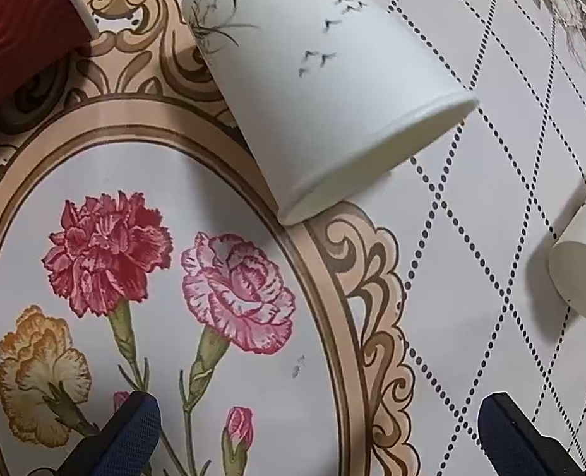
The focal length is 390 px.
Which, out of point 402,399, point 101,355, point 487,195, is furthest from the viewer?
point 487,195

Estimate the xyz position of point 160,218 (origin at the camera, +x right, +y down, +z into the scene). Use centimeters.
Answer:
(-4.7, -0.8, 13.4)

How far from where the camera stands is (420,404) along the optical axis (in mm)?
152

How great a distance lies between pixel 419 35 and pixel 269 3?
0.11 meters

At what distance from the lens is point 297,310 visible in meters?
0.14

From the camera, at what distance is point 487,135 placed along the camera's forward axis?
17.8 centimetres

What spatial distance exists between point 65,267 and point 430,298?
0.15m

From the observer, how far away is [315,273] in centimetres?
14.6

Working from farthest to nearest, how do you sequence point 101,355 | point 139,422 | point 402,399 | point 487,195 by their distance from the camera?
1. point 487,195
2. point 402,399
3. point 101,355
4. point 139,422

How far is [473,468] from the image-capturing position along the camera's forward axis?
0.16m

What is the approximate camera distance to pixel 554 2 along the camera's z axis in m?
0.22

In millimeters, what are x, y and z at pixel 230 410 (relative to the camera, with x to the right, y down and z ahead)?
(-24, 63, 132)

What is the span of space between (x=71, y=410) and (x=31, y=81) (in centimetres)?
13.1

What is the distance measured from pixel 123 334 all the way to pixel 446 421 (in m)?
0.14

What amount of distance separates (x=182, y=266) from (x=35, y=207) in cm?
6.3

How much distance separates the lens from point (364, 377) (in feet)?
0.48

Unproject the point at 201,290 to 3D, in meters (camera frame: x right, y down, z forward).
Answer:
(-0.033, 0.018, 0.135)

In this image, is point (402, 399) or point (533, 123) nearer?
point (402, 399)

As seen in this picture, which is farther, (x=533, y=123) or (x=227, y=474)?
(x=533, y=123)

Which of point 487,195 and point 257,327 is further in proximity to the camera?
point 487,195

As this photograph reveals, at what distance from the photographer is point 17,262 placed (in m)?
0.12

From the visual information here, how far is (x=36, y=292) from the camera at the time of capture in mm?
119

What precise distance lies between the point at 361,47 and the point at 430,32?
0.12 m
